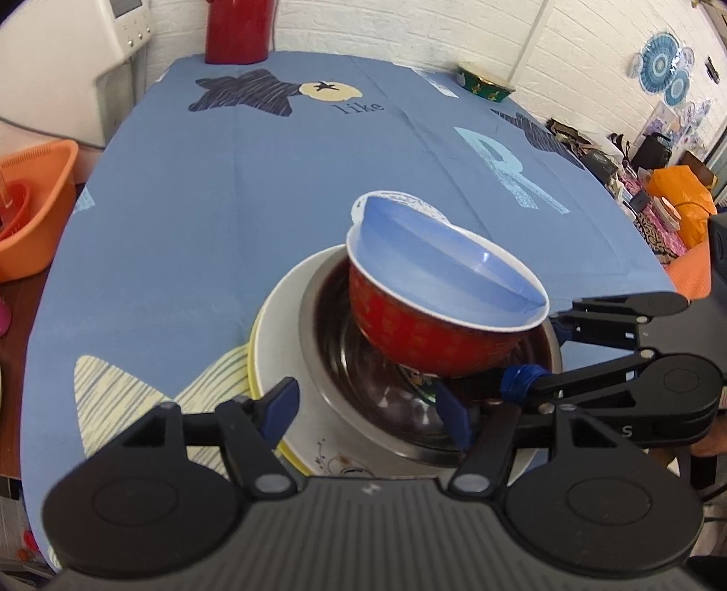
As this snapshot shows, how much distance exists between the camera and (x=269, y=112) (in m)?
0.391

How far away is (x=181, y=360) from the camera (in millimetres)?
189

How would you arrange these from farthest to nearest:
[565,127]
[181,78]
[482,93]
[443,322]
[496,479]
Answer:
[565,127], [482,93], [181,78], [443,322], [496,479]

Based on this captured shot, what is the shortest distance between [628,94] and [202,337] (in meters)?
1.537

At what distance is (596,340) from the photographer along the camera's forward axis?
176mm

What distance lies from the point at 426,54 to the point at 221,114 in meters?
0.608

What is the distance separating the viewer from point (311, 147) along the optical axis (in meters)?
0.355

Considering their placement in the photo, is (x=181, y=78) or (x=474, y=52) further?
(x=474, y=52)

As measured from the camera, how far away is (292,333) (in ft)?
0.599

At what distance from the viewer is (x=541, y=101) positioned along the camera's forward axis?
872 millimetres

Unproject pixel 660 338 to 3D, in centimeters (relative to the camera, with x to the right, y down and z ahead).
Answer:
(14.8, 1.9, 12.9)

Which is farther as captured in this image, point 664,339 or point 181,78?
point 181,78

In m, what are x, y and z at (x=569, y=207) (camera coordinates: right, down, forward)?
(0.299, -0.146, 0.448)

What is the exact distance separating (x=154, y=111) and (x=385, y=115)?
34.7 centimetres

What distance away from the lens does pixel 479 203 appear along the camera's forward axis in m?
0.371

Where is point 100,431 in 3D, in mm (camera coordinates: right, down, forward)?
(-169, 79, 146)

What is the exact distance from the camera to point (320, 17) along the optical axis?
55.5cm

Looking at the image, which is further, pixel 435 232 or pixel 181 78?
pixel 181 78

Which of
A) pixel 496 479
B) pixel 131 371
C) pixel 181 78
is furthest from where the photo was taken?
pixel 181 78

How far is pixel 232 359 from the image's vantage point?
200 millimetres

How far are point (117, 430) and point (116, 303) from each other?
95mm

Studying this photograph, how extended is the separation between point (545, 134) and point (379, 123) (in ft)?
1.550

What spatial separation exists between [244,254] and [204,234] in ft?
0.140
